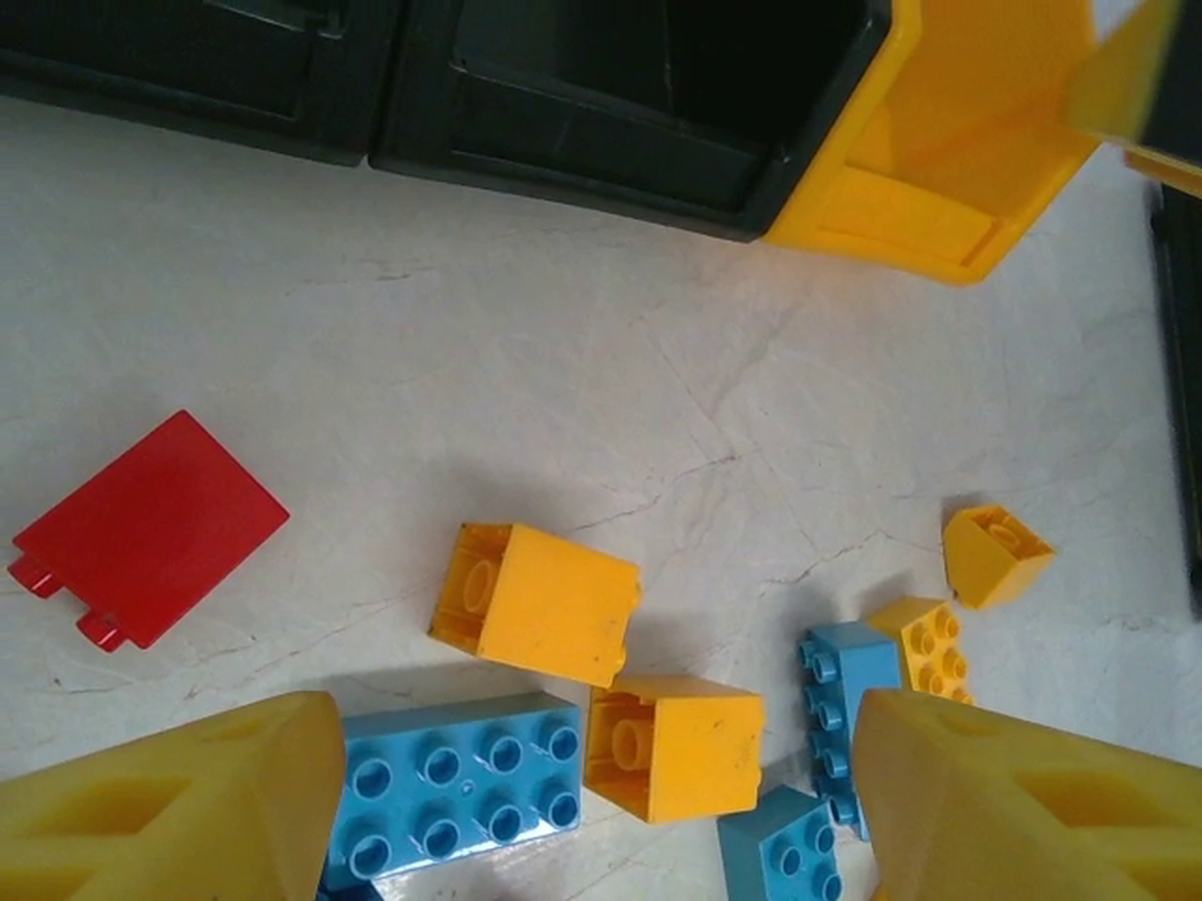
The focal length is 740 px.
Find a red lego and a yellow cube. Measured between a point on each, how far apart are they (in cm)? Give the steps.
Red lego: pixel (173, 515), depth ≈ 14.9 cm
Yellow cube: pixel (536, 601), depth ≈ 17.4 cm
Difference across the image ≈ 7.5 cm
Depth difference = 17.4 - 14.9 = 2.5 cm
Distance = √(difference across the image² + depth difference²) = √(7.5² + 2.5²) = 7.9 cm
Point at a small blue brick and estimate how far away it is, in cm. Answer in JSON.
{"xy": [849, 657], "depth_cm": 23.6}
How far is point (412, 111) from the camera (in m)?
0.15
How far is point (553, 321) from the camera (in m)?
0.22
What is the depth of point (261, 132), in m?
0.15
